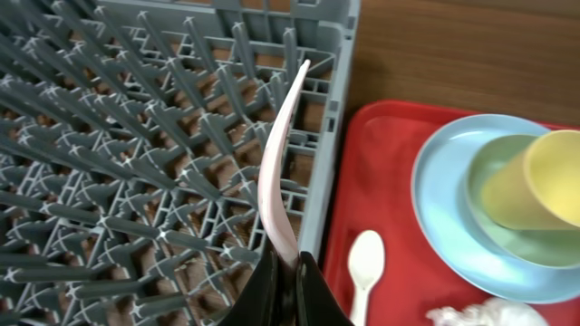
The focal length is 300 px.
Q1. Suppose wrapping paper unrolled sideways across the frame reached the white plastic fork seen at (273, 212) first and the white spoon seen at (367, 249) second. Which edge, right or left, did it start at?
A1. Left.

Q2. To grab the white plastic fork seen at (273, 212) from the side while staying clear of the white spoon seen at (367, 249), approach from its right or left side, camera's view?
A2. Left.

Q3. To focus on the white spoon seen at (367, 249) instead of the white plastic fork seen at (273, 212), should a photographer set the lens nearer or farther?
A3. Farther.

